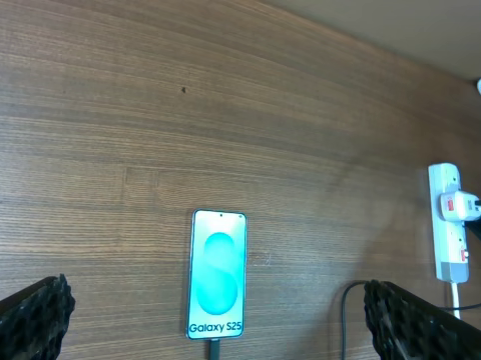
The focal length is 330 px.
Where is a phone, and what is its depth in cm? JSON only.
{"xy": [218, 228], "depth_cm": 38.9}
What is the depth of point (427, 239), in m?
0.552
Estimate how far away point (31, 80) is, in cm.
33.8
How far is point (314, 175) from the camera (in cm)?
47.3
